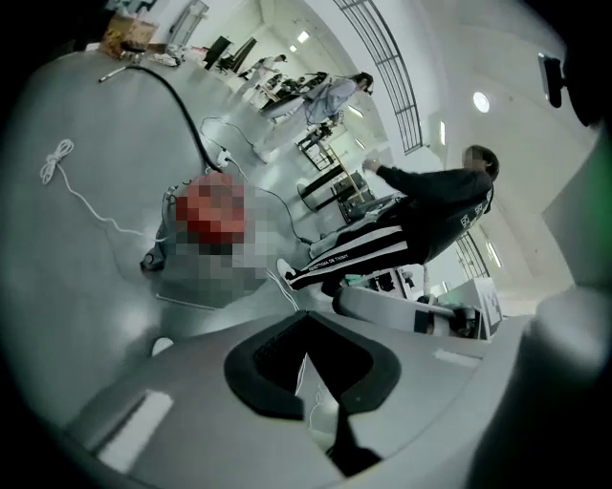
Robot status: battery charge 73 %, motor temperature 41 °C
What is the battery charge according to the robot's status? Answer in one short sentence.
The battery charge is 73 %.
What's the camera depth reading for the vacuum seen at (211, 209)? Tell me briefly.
34.2 cm.
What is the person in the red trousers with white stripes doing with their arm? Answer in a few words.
The trousers are black; arm held out
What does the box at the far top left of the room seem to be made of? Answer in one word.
Cardboard
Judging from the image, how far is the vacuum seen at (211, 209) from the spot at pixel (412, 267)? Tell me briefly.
roughly 431.2 cm
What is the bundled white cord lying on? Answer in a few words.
The grey floor
